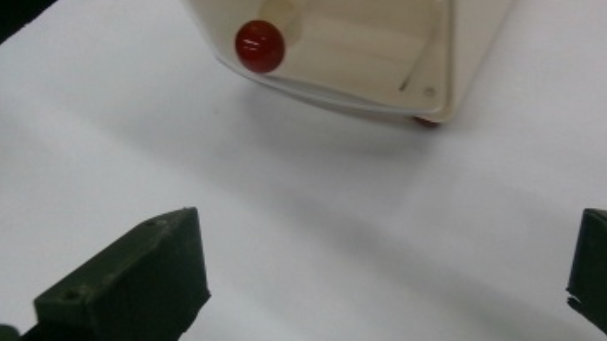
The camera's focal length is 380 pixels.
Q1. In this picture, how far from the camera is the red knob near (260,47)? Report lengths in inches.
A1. Depth: 5.1 in.

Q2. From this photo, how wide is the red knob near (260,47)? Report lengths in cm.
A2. About 1.7 cm, judging by the image.

